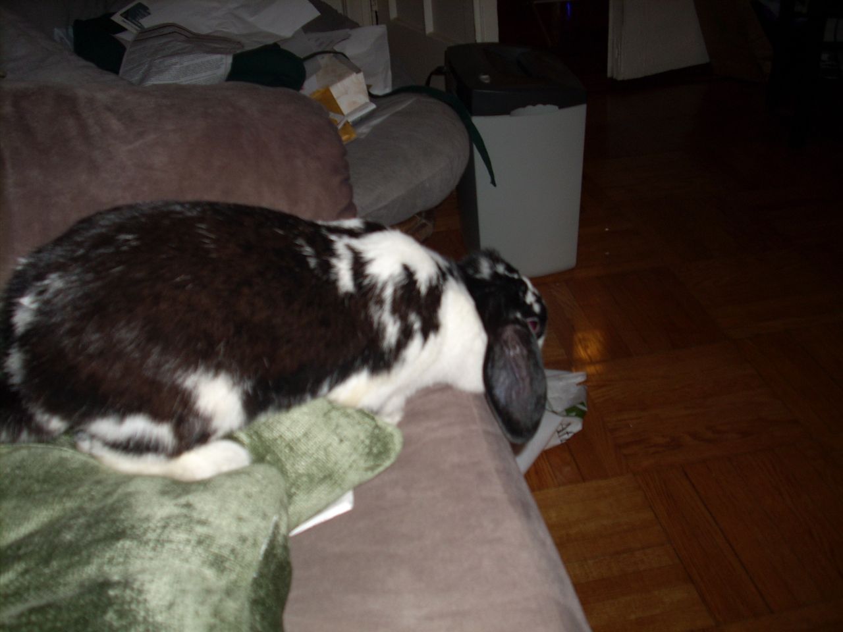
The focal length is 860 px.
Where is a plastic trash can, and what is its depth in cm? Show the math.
Position in the image: (521, 154)
Edge pixels: (506, 47), (536, 276)
Apparent size = sqrt((536 - 506)^2 + (276 - 47)^2) = 231 px
Real size: about 40.4 cm
Depth = focal length * real size / apparent size = 860 * 40.4 / 231 = 150.4 cm
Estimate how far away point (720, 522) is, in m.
1.16
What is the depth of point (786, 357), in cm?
139.3
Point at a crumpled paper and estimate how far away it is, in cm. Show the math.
Position in the image: (557, 415)
Edge pixels: (525, 471), (580, 372)
Apparent size = sqrt((580 - 525)^2 + (471 - 372)^2) = 113 px
Real size: about 16.8 cm
Depth = focal length * real size / apparent size = 860 * 16.8 / 113 = 127.9 cm
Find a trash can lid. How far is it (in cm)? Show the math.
Position in the image: (509, 78)
Edge pixels: (447, 70), (583, 89)
Apparent size = sqrt((583 - 447)^2 + (89 - 70)^2) = 137 px
Real size: about 23.2 cm
Depth = focal length * real size / apparent size = 860 * 23.2 / 137 = 145.6 cm
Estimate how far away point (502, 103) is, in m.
1.42
